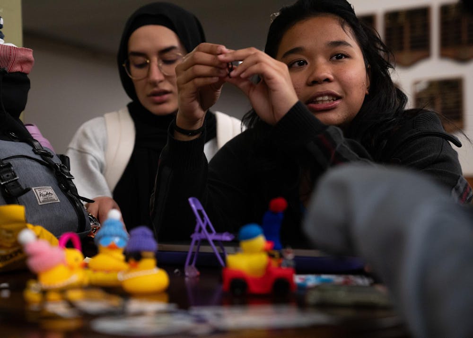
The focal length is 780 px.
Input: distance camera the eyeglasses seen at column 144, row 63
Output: 1.83 meters
